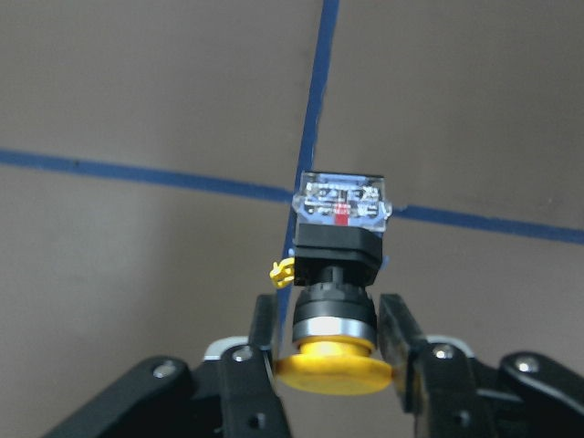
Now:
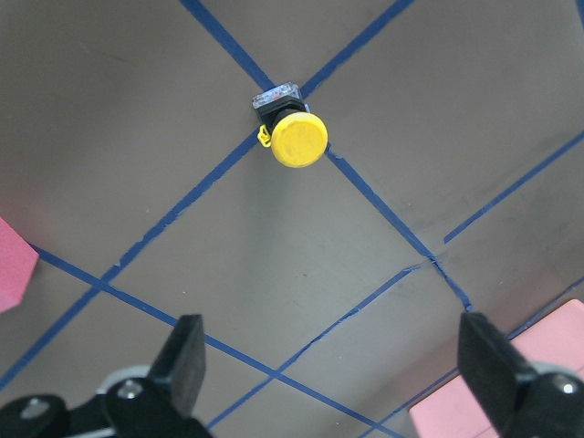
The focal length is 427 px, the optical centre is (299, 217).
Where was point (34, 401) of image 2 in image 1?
on the gripper
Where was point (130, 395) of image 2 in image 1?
on the gripper
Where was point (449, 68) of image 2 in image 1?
out of view
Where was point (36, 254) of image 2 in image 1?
out of view
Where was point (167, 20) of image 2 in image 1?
out of view
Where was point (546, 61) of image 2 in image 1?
out of view
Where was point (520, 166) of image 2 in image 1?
out of view
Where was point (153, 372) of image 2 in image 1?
on the gripper
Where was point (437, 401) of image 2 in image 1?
hidden
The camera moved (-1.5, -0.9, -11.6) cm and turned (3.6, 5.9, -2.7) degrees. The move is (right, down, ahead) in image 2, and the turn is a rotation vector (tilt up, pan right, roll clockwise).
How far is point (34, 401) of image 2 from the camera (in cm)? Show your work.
Same point in image 1: it moves with the camera, so can't triangulate
Depth ≈ 9.3 cm
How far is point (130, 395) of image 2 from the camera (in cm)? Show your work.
Same point in image 1: it moves with the camera, so can't triangulate
Depth ≈ 9.6 cm
